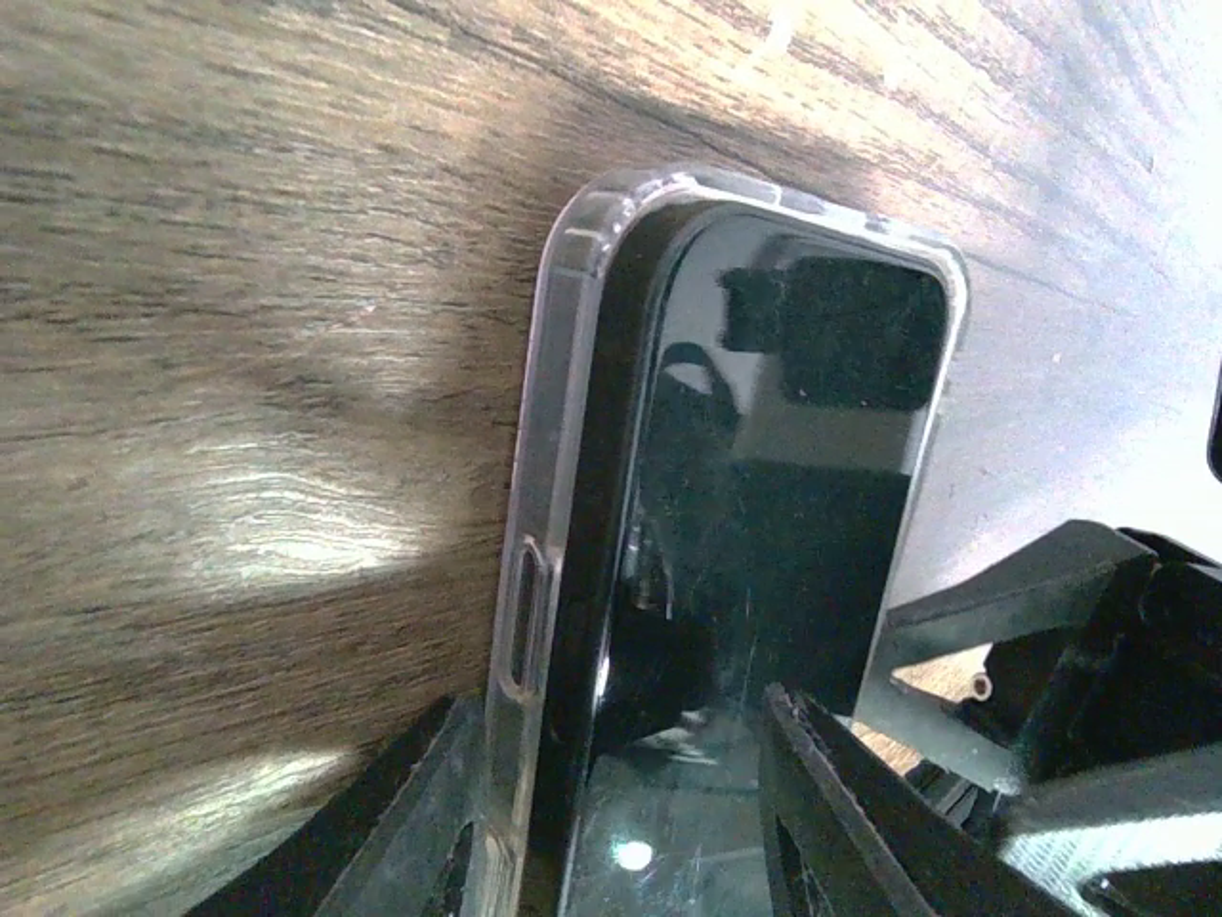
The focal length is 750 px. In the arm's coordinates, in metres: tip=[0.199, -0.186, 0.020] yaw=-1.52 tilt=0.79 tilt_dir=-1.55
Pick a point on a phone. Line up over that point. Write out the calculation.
Phone: pixel (745, 335)
Going straight down, the gripper lands at: (623, 737)
Gap right in the image ≈ 0.020 m
Gap up in the image ≈ 0.048 m
Image right, in the arm's axes = (cos(yaw), sin(yaw)) = (cos(-1.52), sin(-1.52)) = (0.051, -0.999)
Image up, in the arm's axes = (-sin(yaw), cos(yaw)) = (0.999, 0.051)
Move = gap right × image right + gap up × image up = 0.020 × (0.051, -0.999) + 0.048 × (0.999, 0.051) = (0.049, -0.018) m
New position = tip + move = (0.199, -0.186) + (0.049, -0.018) = (0.248, -0.204) m
Distance to move = √(0.049² + (-0.018)²) = 0.052 m
Lined up before the move (within 0.02 m)? 0.052 ≥ 0.02, so no
